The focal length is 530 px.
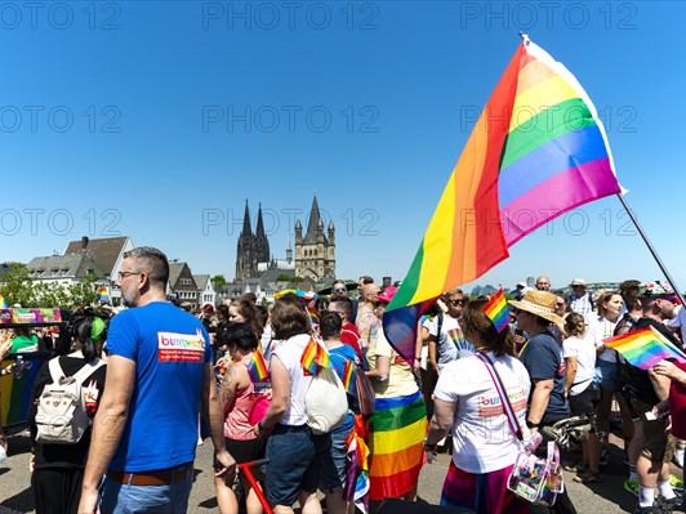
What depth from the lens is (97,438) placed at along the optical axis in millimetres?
2218

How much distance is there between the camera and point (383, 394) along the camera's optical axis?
4.43m

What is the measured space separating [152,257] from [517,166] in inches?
82.7

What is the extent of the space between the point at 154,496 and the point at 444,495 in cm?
165

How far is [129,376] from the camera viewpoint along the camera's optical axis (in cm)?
231

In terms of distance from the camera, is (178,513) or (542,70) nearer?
(178,513)

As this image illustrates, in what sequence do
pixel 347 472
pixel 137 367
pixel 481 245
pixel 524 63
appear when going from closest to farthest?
pixel 137 367 → pixel 481 245 → pixel 524 63 → pixel 347 472

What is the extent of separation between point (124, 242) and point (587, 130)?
245 ft

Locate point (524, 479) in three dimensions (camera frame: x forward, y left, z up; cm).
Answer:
(290, -99, -122)

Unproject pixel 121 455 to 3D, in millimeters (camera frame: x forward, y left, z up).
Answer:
(2358, 1005, -902)

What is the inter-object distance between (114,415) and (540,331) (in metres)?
3.09

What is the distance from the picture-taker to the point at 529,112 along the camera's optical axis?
320 cm

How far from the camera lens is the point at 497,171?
3037 mm

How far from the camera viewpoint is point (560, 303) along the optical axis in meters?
6.61

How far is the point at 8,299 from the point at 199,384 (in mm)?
45922

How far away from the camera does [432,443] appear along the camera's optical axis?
3.14 metres

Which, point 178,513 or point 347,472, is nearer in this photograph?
point 178,513

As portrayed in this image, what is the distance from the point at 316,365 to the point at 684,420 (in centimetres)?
216

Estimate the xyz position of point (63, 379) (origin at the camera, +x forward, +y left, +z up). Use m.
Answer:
(3.33, 1.80, -0.79)

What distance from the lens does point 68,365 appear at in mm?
3401

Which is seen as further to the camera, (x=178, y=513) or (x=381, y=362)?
(x=381, y=362)

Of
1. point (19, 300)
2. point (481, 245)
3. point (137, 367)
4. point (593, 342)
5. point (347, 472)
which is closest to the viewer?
point (137, 367)

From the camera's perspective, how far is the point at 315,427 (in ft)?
11.3
